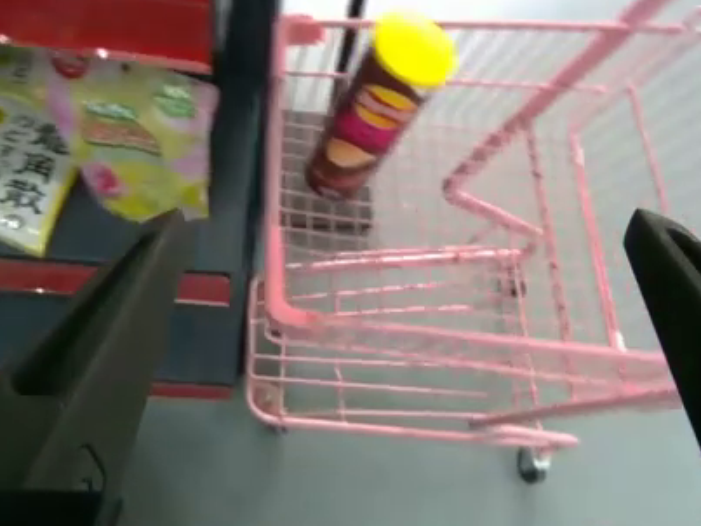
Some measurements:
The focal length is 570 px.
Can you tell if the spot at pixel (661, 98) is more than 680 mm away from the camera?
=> Yes
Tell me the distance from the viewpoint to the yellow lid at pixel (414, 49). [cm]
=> ~44.1 cm
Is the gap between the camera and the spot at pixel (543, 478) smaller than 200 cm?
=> Yes
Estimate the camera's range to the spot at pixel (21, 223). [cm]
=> ~62.1 cm
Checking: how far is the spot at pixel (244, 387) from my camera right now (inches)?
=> ~43.0 in
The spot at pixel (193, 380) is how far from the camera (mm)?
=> ~997 mm
